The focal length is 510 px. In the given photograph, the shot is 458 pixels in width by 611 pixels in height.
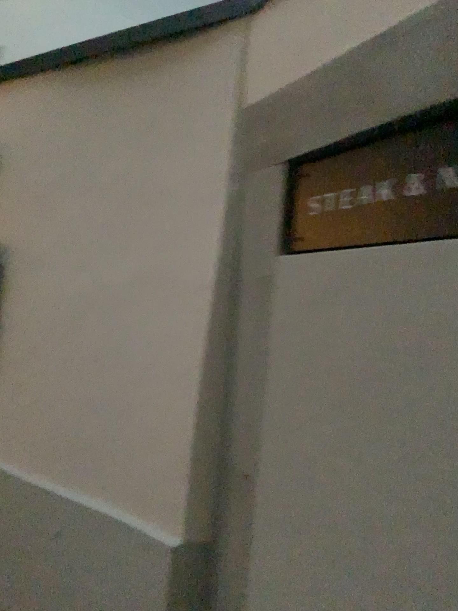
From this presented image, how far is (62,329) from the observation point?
86.3 inches

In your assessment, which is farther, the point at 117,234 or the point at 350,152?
the point at 117,234

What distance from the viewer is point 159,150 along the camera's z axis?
2.03m

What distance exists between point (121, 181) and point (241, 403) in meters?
1.07

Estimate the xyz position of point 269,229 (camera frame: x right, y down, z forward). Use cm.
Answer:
(13, -22, 163)

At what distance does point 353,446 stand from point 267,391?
0.38 meters

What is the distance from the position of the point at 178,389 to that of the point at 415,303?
0.93m

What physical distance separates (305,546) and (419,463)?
0.46 m

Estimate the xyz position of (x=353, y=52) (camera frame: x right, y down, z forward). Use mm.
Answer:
(331, -653, 1354)

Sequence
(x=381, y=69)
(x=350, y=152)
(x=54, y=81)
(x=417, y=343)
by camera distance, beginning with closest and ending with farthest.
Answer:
(x=417, y=343), (x=381, y=69), (x=350, y=152), (x=54, y=81)

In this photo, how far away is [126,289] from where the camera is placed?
202 cm

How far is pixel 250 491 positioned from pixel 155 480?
15.4 inches

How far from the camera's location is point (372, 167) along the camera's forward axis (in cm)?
134

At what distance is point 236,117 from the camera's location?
5.93ft

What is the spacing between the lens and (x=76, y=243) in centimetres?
222

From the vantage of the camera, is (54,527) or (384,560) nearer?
(384,560)

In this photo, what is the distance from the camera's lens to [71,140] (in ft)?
7.62

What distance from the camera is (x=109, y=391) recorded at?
1985mm

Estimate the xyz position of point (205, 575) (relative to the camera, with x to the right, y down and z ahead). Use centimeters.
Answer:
(-8, 93, 173)

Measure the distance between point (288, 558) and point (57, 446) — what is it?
115cm

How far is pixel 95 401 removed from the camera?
2.02 m

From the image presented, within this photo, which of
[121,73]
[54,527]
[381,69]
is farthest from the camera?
[121,73]

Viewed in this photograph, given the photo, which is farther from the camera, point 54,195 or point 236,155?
point 54,195
